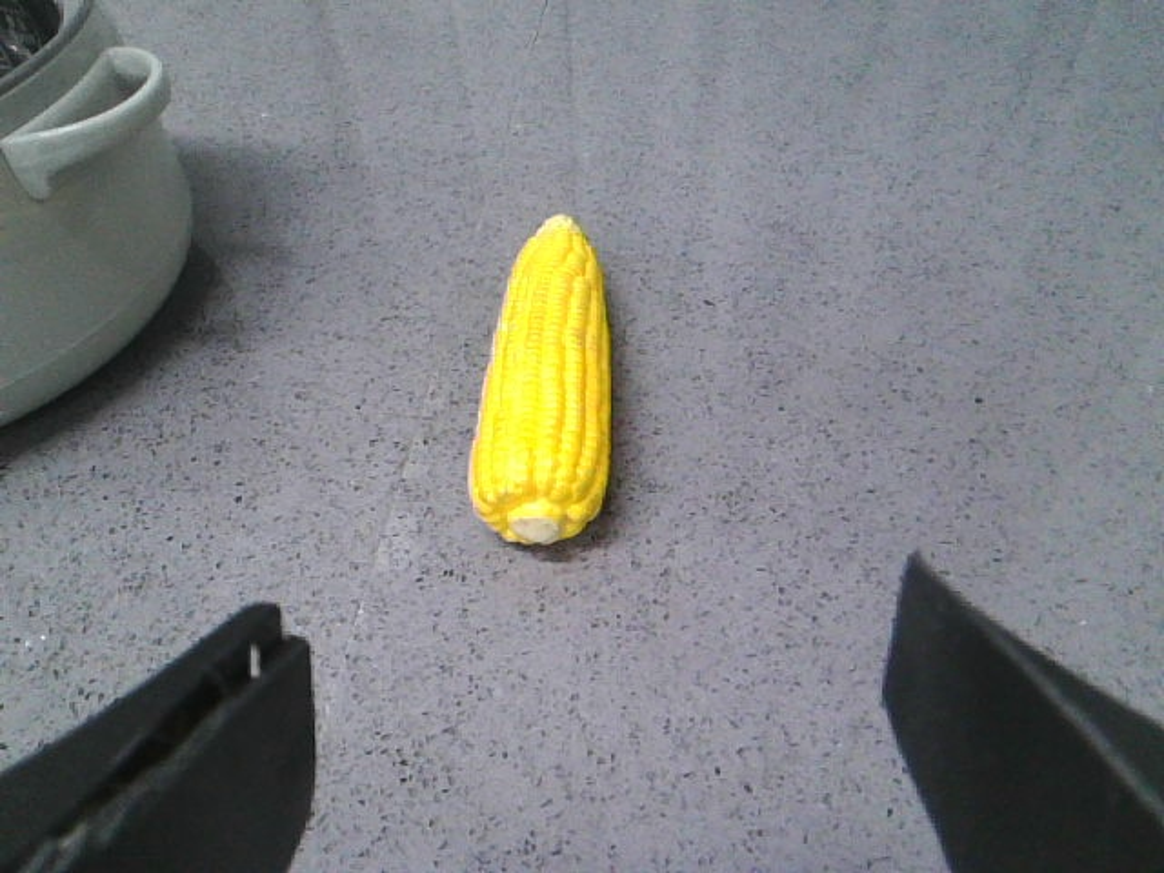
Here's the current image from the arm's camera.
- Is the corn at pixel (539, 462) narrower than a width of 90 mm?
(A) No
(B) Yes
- (B)
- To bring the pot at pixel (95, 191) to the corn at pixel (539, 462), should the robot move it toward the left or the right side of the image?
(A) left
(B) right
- (B)
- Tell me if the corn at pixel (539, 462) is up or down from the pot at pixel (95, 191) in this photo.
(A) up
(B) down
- (B)
